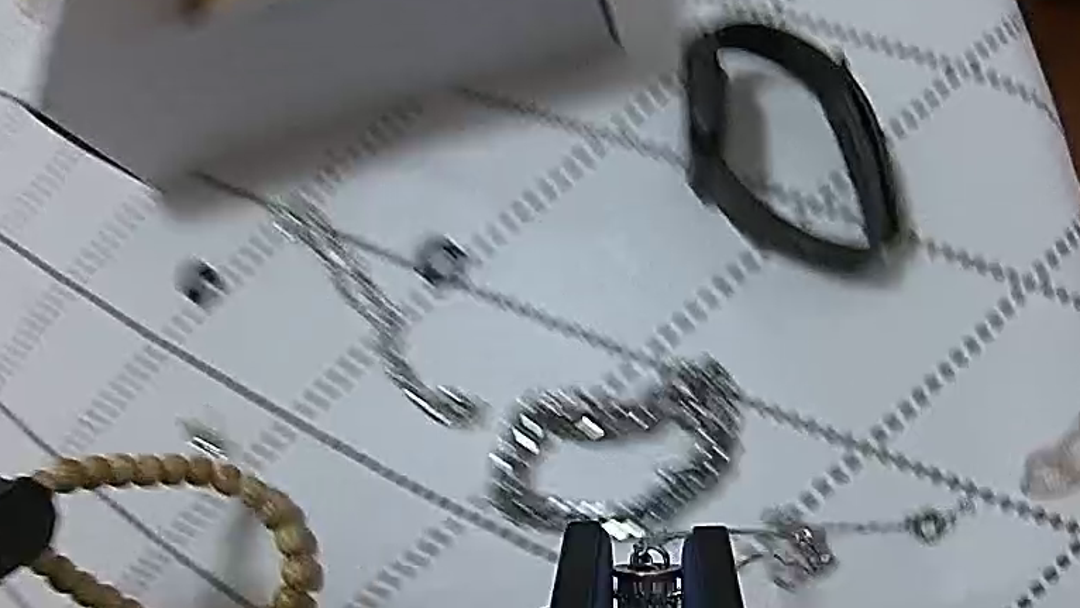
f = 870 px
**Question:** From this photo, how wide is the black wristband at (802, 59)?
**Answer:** 5.2 cm

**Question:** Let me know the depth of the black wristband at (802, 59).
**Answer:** 23.2 cm

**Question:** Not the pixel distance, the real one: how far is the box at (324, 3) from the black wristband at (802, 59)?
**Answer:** 13.3 cm

